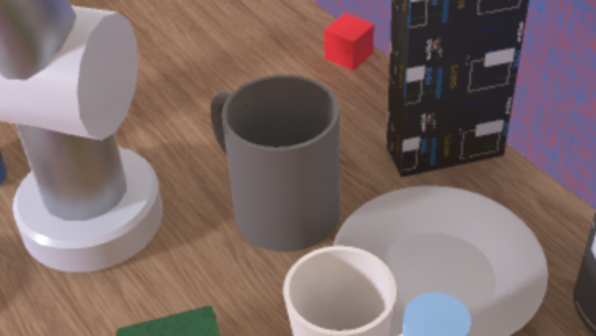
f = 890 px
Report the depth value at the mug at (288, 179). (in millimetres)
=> 623 mm
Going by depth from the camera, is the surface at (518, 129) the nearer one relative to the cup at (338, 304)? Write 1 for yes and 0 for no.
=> 0
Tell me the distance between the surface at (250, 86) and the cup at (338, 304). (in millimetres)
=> 181 mm
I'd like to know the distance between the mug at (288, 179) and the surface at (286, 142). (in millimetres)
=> 89 mm
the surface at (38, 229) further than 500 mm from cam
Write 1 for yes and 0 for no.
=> 1
